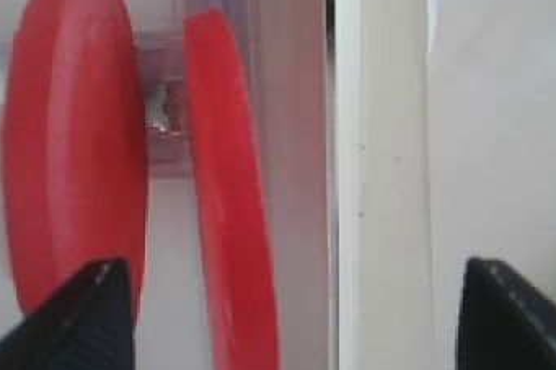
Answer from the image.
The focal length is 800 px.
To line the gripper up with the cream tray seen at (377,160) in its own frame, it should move 2.4 centimetres to the right and 2.1 centimetres down.
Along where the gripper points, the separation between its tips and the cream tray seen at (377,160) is 9.1 centimetres.
